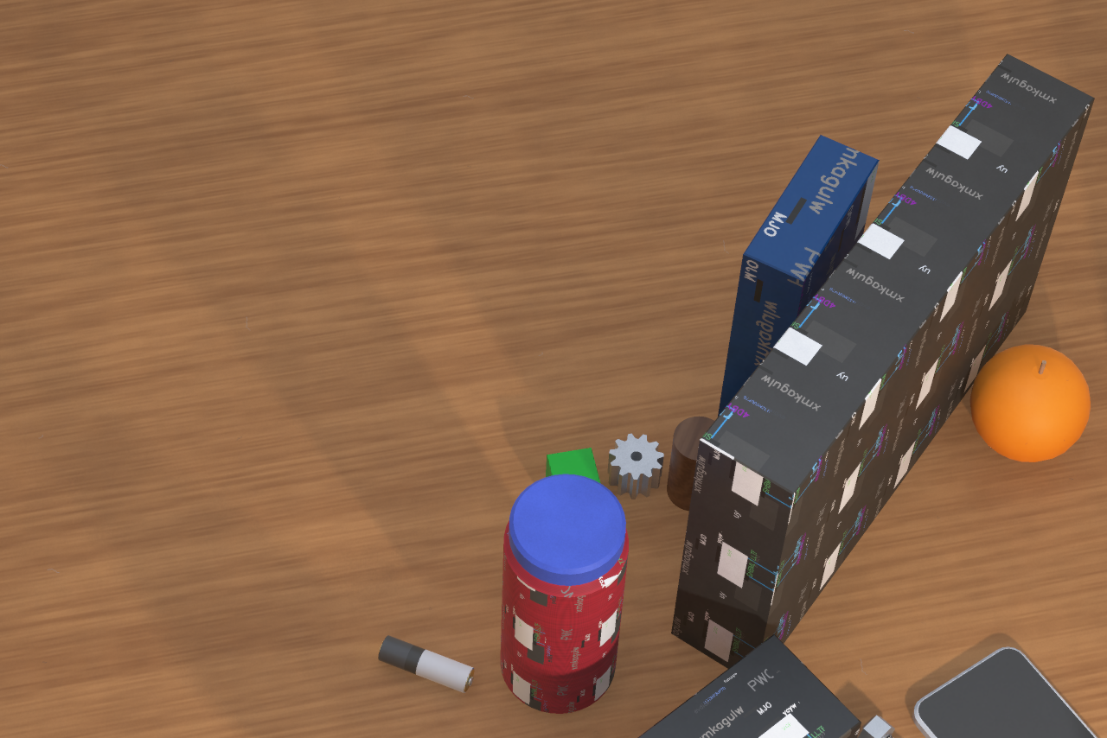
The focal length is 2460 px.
How far off is the gear at (635, 466) from whoever took this picture (meters)? Answer: Around 1.36 m
Now find how far the jar at (562, 593) is from the surface at (1046, 387). Give it in meters. Answer: Around 0.33 m
Please tell me the depth of the battery at (425, 664) as seen from the camera. Give it in meters. Answer: Around 1.30 m
What is the depth value of the jar at (562, 593) (meters)? Answer: Around 1.19 m
